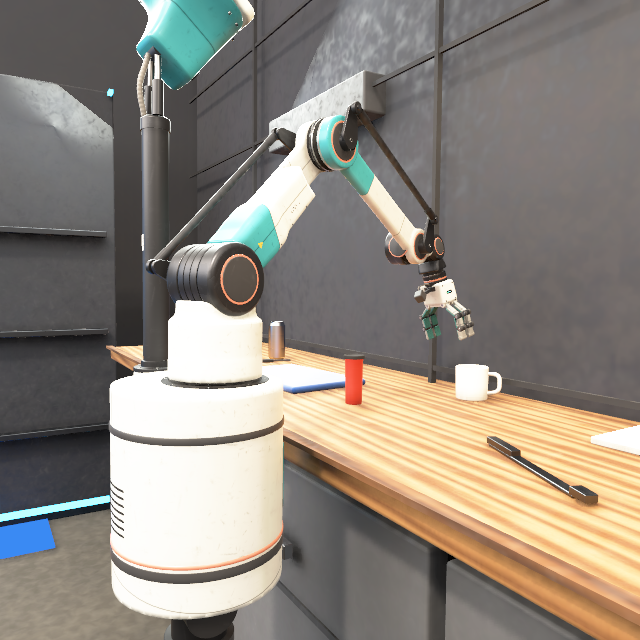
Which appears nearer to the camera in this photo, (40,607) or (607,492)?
(607,492)

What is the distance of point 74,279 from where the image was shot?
9.524 feet

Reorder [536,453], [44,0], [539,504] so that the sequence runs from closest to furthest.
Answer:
1. [539,504]
2. [536,453]
3. [44,0]

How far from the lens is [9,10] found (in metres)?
3.419

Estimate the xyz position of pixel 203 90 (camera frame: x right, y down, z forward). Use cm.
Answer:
(-74.2, -146.2, 362.6)

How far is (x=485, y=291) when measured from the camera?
5.666 feet

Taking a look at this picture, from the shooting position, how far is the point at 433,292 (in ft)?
5.034

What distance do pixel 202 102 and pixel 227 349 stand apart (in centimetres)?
334.8

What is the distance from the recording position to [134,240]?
386.7cm

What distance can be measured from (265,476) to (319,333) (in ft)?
5.515

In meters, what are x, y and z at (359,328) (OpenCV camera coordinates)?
(0.160, 0.034, 2.307)

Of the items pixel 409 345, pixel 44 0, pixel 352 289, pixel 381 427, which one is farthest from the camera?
pixel 44 0

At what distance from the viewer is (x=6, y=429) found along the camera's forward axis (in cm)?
278.4

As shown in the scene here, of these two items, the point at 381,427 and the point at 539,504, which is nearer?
the point at 539,504

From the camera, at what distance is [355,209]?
231.2 centimetres

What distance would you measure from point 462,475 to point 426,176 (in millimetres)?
1252

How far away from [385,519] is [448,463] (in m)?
0.178

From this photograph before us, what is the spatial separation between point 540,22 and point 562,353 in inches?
35.19

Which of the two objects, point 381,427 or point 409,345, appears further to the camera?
point 409,345

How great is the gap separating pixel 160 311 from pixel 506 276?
1.018 m

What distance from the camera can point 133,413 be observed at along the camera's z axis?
859mm

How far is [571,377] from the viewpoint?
4.861ft

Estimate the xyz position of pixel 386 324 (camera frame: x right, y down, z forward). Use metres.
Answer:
(0.252, 0.017, 2.153)
